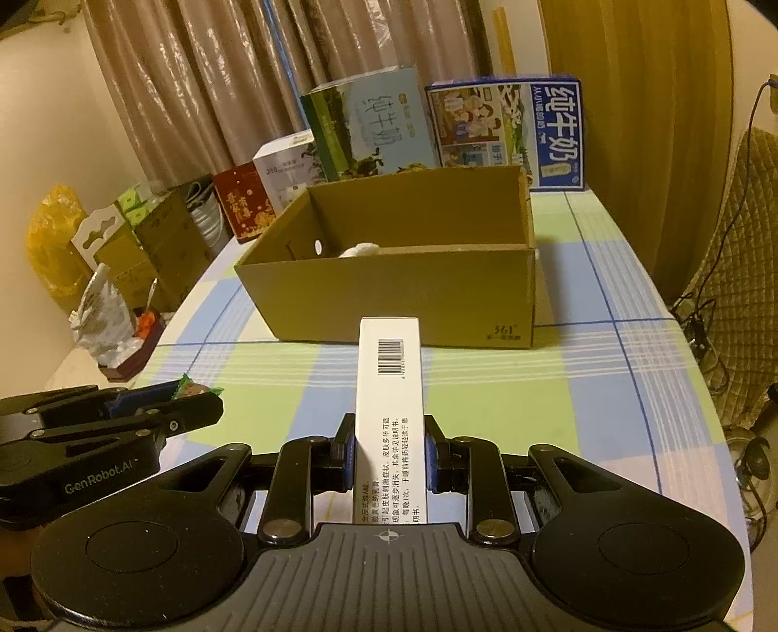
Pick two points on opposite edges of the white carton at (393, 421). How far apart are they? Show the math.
True span ~ 2.3 cm
Endpoints: (356, 421), (423, 421)
Apparent span = 423 - 356 = 67 px
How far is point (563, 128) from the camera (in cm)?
51.4
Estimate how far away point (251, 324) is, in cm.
53.3
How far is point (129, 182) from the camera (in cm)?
157.9
